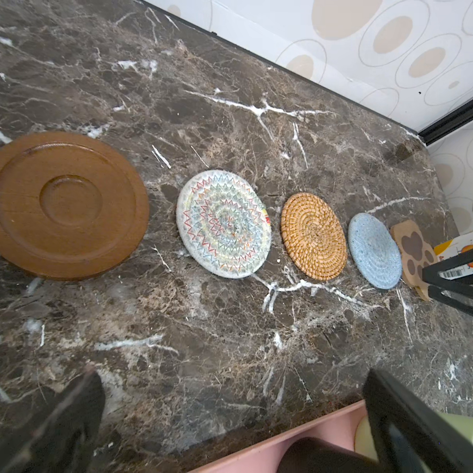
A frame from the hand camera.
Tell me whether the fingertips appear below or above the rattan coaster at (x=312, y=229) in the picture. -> In the picture, the fingertips are below the rattan coaster at (x=312, y=229).
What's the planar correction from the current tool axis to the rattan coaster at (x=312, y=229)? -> The in-plane displacement from the gripper axis to the rattan coaster at (x=312, y=229) amounts to 10.0 cm right and 5.1 cm down.
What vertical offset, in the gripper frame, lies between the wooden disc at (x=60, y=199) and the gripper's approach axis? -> A correction of 2.3 cm up.
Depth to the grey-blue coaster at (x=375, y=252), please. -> 37.6 cm, roughly.
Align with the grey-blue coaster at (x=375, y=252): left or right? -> It's right for the grey-blue coaster at (x=375, y=252).
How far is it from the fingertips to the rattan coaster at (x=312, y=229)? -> Distance is 25.9 cm.
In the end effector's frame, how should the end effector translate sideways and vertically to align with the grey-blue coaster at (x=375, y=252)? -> Move the gripper 20.4 cm right and 9.8 cm down.
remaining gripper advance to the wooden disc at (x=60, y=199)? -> 12.7 cm or so.
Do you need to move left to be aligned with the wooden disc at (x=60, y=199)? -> yes
